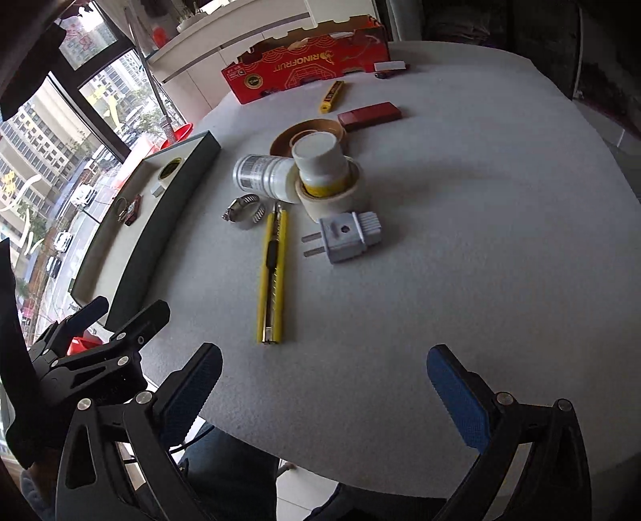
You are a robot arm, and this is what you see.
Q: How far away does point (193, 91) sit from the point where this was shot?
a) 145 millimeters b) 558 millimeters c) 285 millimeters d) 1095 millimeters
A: d
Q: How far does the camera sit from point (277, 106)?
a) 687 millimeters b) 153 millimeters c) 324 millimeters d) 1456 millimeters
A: c
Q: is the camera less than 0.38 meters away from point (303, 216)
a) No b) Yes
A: b
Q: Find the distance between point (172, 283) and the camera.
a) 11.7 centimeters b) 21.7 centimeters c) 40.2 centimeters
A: b
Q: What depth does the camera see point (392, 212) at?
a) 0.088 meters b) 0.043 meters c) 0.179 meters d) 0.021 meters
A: c
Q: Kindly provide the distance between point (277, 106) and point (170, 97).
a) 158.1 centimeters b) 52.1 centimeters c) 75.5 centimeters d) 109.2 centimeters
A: a
